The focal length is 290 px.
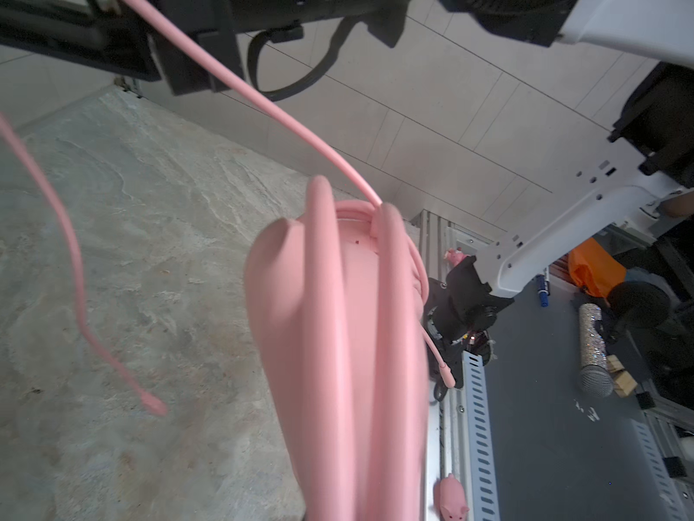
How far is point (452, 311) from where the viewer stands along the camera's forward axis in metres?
0.47

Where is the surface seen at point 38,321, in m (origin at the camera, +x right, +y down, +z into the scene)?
(-0.358, 0.066, 0.333)

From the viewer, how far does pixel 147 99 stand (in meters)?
0.65

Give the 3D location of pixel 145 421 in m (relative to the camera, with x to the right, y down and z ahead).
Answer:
(-0.222, 0.166, 0.311)

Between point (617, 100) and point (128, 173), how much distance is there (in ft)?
2.80

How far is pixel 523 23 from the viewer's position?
152 mm

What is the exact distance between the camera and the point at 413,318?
0.07m

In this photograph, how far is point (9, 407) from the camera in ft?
0.92

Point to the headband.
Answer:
[340,361]

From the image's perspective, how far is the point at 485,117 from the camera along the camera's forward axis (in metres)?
0.58

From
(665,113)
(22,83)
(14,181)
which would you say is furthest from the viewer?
(22,83)

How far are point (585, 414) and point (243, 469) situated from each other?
598mm

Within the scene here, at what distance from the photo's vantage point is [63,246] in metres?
0.39

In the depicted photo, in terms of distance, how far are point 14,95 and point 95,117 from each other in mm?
98

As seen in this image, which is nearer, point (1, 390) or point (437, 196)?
point (1, 390)

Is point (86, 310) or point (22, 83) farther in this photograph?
point (22, 83)

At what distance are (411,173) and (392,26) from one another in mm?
540

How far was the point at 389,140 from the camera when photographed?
650 millimetres
